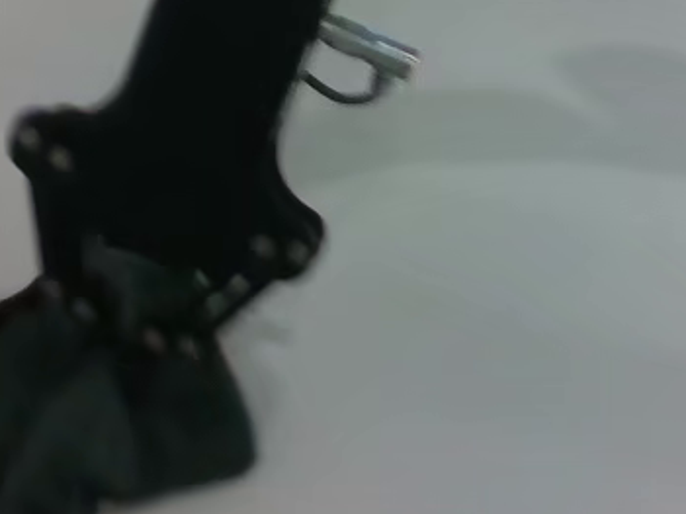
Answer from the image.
which one is more distant the point at (329,290) or the crumpled rag near (49,444)
point at (329,290)
how far is it the point at (546,210) to the point at (376,344)
(Unit: centimeters) Roughly is fine. Number only.
12
Is the point at (245,104) or the point at (292,384) the nearer one?
point at (245,104)
Depth check: which is nearer the camera, the point at (188,229) or the point at (376,344)?
point at (188,229)
Compare the depth of the point at (546,210) and the point at (432,438). Which is farther?
point at (546,210)
how far between the point at (329,290) and the point at (292,384)
(Unit: centimeters) Roughly is fine. Number only.
5
distance from the point at (245,104) to the crumpled rag near (49,444) in centimeters? Roughly is fine. Number only.
11
